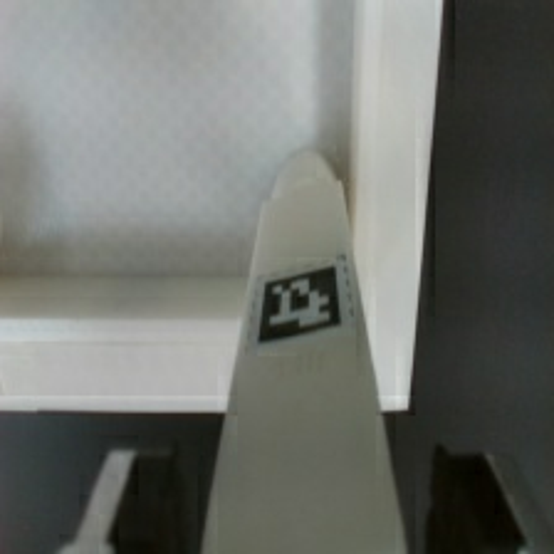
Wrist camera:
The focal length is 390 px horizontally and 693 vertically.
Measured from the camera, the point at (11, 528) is 9.5 inches away.
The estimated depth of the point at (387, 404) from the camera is 6.9 inches.
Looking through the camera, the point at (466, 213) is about 7.2 inches away.
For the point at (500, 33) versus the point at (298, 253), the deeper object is the point at (500, 33).
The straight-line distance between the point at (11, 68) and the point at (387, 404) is 7.4 inches.
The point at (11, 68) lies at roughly 6.8 inches from the camera.
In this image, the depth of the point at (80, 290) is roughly 7.4 inches.
